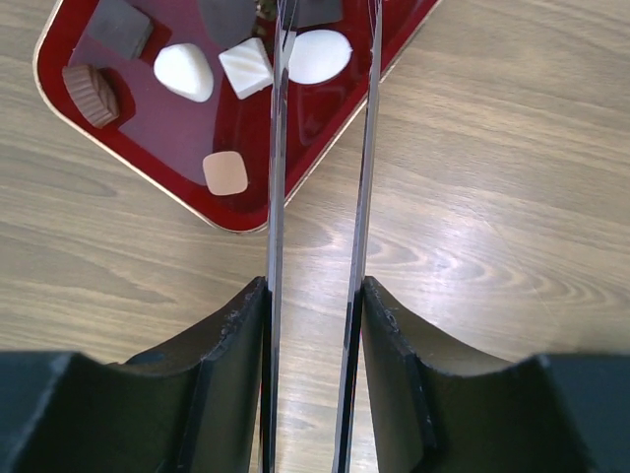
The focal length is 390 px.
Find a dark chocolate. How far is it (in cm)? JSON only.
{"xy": [91, 93], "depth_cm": 22.2}
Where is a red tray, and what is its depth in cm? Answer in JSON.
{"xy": [162, 135], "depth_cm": 25.0}
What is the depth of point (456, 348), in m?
0.08
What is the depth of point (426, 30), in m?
0.23
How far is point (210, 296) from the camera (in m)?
0.29
